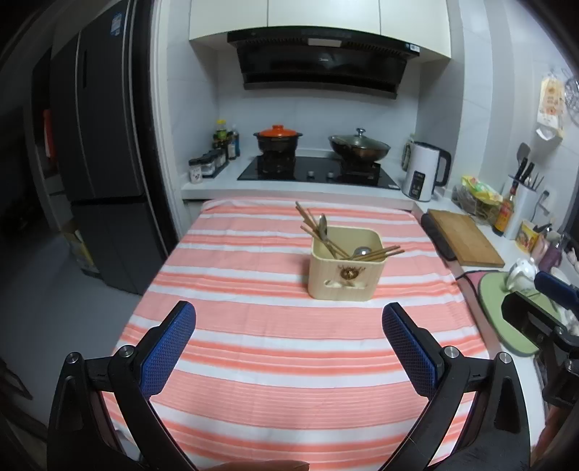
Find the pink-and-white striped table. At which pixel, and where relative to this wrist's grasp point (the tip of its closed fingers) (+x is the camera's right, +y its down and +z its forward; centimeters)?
(253, 325), offset (-7.2, 14.6, 31.3)

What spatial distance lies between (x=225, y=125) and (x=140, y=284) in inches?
46.57

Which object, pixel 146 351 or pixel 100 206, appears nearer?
pixel 146 351

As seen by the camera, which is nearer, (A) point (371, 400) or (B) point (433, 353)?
(B) point (433, 353)

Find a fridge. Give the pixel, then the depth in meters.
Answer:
[102,163], 0.790 meters

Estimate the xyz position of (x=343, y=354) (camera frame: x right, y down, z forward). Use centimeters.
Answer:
(11.0, 22.4, 38.5)

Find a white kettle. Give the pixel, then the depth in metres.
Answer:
(424, 170), 0.759 metres

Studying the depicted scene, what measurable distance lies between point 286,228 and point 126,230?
0.914 meters

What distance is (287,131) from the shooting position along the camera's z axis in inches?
39.99

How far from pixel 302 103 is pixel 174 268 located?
114.3cm

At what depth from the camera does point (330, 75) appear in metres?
0.959

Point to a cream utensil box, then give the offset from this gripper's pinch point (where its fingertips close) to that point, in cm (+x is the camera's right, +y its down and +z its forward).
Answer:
(344, 269), offset (11.6, 2.6, 31.2)

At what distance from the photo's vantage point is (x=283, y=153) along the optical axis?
105.8 centimetres

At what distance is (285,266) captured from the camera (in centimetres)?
59.4

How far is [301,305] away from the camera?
1.604 ft

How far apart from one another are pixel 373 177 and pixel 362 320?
31.26 inches

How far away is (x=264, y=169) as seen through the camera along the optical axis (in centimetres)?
104.8

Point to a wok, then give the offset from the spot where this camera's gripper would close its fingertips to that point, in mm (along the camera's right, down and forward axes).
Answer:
(358, 147), offset (319, -448, 778)

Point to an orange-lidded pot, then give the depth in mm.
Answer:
(277, 139), 987 mm

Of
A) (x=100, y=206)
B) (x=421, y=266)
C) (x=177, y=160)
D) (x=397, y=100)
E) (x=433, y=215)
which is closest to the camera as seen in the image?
(x=421, y=266)

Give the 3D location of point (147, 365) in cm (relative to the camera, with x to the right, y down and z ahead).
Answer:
(-5.2, 4.6, 6.1)

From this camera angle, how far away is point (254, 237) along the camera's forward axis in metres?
0.701

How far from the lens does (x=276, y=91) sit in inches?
44.27
